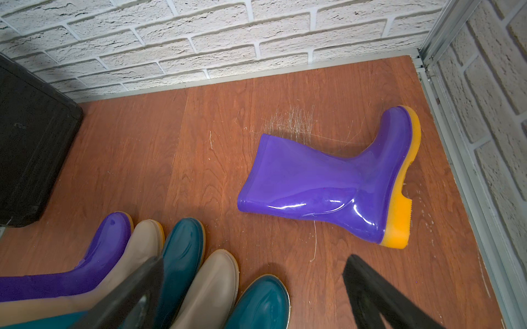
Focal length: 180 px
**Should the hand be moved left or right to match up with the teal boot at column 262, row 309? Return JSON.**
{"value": "right"}

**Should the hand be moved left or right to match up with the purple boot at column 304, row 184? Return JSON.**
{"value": "right"}

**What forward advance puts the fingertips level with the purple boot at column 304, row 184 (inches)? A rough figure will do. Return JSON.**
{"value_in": 8}

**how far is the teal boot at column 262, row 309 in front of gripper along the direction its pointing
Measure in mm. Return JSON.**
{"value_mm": 100}

